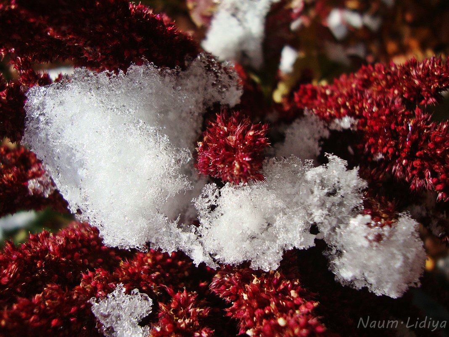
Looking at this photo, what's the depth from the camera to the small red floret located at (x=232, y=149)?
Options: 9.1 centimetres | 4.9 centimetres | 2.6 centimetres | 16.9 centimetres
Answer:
9.1 centimetres
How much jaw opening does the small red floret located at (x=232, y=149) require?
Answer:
1.4 centimetres
